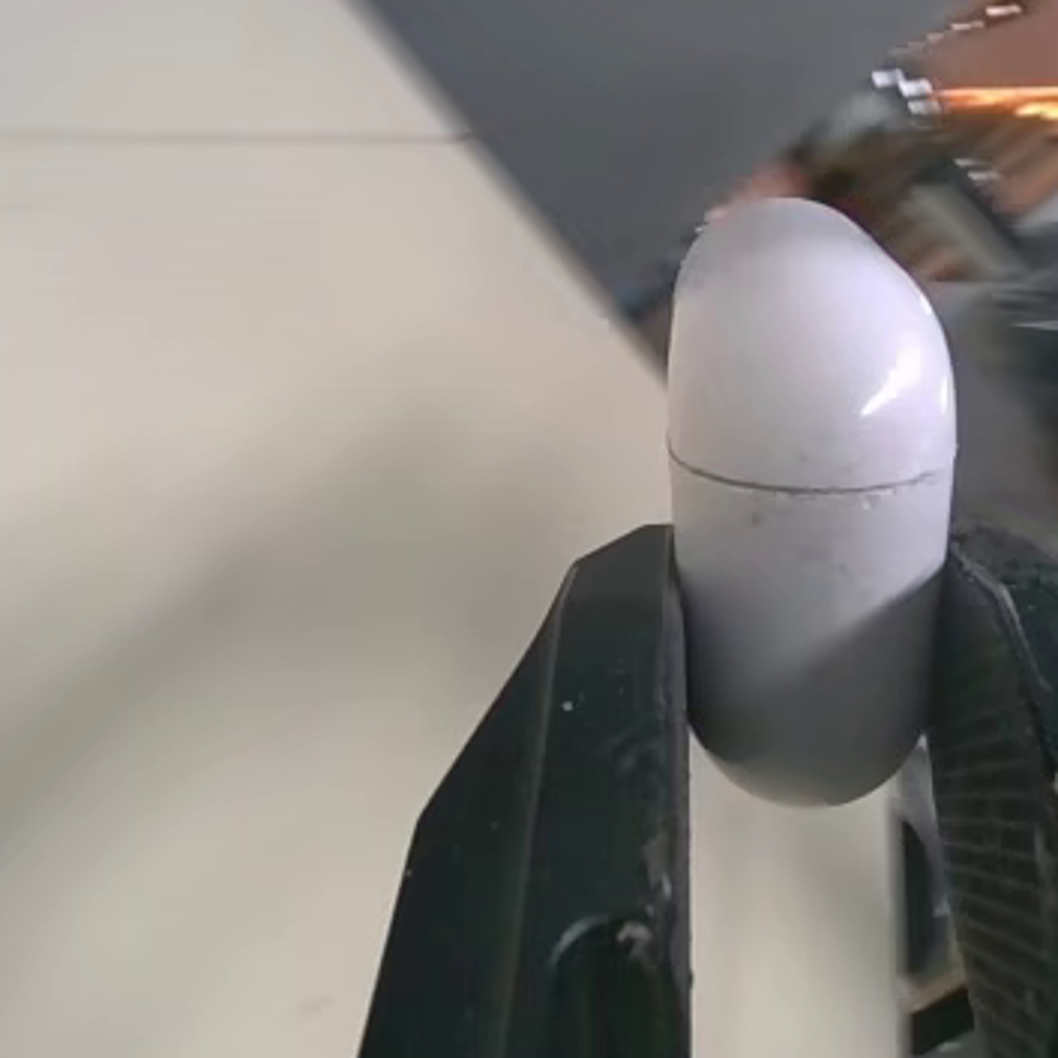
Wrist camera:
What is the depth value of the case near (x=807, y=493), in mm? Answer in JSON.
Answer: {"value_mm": 78}
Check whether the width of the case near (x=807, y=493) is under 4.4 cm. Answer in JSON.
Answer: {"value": true}
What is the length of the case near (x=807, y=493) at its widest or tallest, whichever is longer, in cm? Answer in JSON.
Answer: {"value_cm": 4.4}
